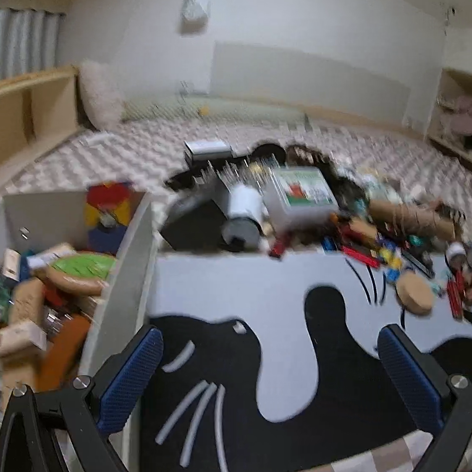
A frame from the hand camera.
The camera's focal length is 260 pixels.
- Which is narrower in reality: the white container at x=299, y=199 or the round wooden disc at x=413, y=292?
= round wooden disc
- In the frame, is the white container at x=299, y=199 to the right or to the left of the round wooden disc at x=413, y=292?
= left
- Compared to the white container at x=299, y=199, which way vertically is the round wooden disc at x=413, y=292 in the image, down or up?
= down
